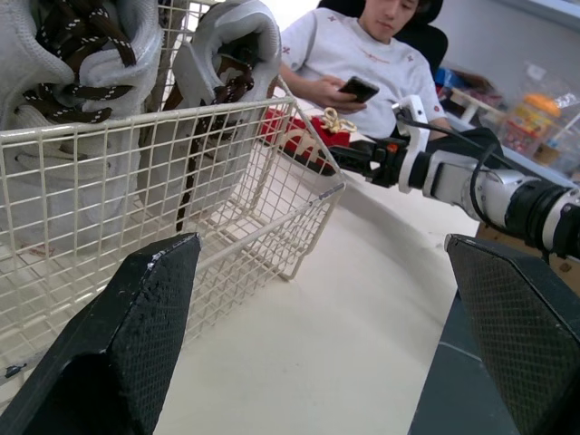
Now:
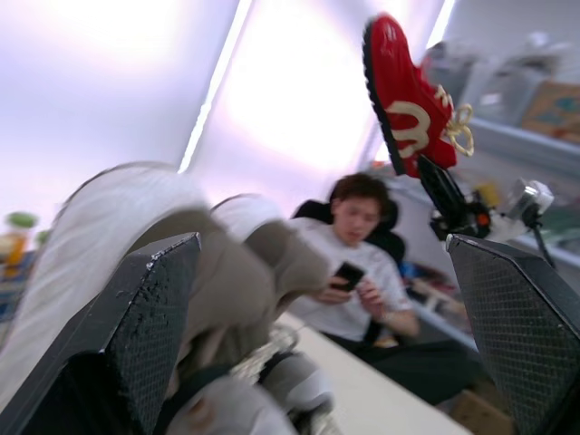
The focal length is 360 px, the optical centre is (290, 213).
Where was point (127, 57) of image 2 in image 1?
out of view
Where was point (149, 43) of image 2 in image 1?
out of view
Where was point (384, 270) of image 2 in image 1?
[417, 71]
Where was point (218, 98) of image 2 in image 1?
out of view
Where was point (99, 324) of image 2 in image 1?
on the gripper
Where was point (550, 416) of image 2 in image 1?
on the gripper
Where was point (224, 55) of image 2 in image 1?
out of view
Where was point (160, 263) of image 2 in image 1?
on the gripper
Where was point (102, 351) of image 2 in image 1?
on the gripper
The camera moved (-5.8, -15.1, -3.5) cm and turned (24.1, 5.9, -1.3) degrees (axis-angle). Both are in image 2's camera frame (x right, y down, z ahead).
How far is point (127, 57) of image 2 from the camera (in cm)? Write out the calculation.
In image 1: out of view, so can't triangulate
Depth by eye ≈ 92.6 cm
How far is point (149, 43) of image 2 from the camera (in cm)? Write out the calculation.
In image 1: out of view, so can't triangulate
Depth by eye ≈ 95.6 cm
